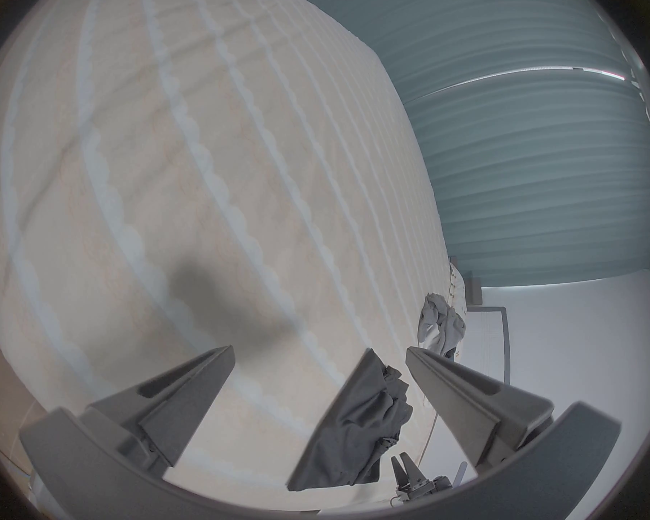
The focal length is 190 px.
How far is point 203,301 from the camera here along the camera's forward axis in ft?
0.381

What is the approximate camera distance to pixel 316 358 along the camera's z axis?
0.196 m

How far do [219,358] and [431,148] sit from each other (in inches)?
63.38

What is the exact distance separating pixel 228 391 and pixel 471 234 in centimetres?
182.3

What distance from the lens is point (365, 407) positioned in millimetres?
237

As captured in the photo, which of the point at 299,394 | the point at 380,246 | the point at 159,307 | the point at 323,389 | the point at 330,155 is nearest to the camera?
the point at 159,307

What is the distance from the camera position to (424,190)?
2.580 ft

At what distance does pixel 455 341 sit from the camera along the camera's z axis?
516mm

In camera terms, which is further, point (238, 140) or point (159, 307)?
point (238, 140)

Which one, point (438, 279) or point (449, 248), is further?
point (449, 248)

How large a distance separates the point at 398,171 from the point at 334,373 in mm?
514

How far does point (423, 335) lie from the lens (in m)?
0.509

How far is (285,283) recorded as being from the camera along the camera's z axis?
6.86 inches

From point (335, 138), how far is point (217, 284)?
0.264 m

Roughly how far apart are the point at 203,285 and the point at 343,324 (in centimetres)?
17.4

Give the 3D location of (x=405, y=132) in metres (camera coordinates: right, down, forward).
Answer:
(0.351, -0.548, 0.682)

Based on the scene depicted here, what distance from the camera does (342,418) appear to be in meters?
0.203

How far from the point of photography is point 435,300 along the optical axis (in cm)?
56.9

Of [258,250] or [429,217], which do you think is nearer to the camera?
[258,250]

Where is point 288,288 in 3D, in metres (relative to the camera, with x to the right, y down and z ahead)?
(-0.035, 0.027, 0.176)

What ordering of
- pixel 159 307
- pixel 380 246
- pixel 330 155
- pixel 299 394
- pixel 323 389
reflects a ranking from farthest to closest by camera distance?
pixel 380 246
pixel 330 155
pixel 323 389
pixel 299 394
pixel 159 307

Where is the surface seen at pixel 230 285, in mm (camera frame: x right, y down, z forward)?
(-73, 20, 134)

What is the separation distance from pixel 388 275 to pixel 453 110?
1406 mm
